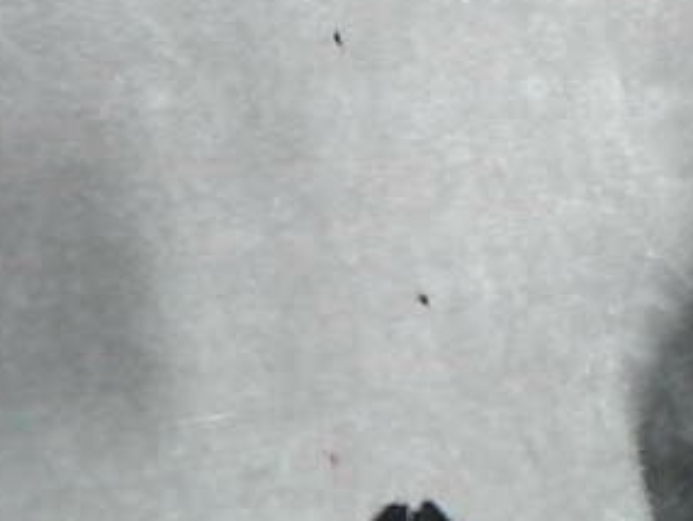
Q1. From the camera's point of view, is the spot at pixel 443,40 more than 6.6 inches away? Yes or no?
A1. Yes.

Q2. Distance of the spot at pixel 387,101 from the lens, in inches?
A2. ~12 inches.

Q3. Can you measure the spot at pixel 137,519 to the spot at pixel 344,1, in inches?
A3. ~6 inches.

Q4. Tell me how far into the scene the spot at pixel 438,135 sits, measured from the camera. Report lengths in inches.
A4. ~12 inches.

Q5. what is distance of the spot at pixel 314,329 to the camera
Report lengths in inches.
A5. ~11 inches.

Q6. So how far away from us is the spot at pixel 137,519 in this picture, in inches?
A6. ~9 inches.

